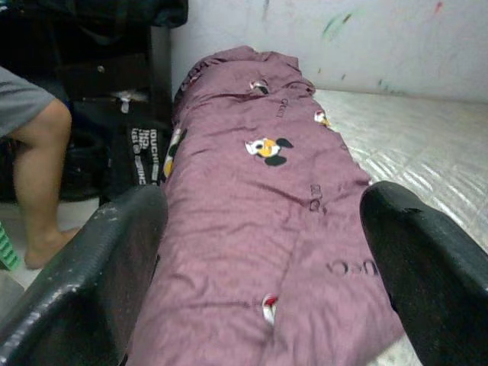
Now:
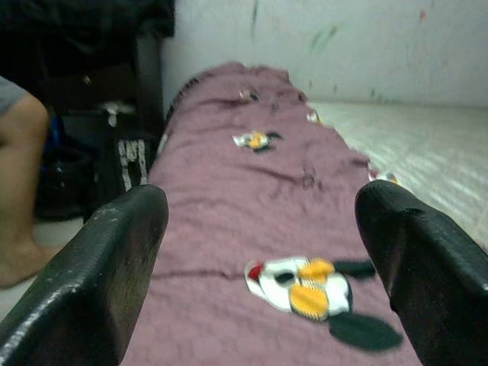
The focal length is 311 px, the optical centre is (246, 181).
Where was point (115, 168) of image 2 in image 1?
[128, 155]
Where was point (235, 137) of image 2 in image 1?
[247, 144]
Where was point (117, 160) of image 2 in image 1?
[129, 147]
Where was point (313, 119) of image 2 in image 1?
[321, 120]
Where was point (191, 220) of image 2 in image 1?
[216, 249]
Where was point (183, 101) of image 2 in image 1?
[194, 90]
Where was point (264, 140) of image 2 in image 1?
[275, 148]
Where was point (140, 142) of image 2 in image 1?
[153, 131]
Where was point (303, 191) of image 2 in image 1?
[309, 215]
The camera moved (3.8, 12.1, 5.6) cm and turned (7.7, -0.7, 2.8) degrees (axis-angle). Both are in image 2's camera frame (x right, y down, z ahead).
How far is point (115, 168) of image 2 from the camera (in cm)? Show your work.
In image 1: (128, 155)
Lens distortion: small
Without the rotation = (128, 155) rotated by (-7.7, 0.7, -2.8) degrees = (132, 203)
Disparity in y = 203 − 168 = 35 px
Pixels from centre = 203 − 181 = 22 px
Depth = (focal length × move down − pixels from centre × move ahead) ÷ disparity = (311 × 12.1 − 22 × 5.6) ÷ 35 = (3763.1 − 123.2) ÷ 35 = 3639.9 ÷ 35 = 104.0 cm
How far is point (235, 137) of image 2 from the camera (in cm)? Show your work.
In image 1: (247, 144)
Lens distortion: small
Without the rotation = (247, 144) rotated by (-7.7, 0.7, -2.8) degrees = (250, 186)
Disparity in y = 186 − 137 = 49 px
Pixels from centre = 186 − 181 = 5 px
Depth = (focal length × move down − pixels from centre × move ahead) ÷ disparity = (311 × 12.1 − 5 × 5.6) ÷ 49 = (3763.1 − 28) ÷ 49 = 3735.1 ÷ 49 = 76.2 cm
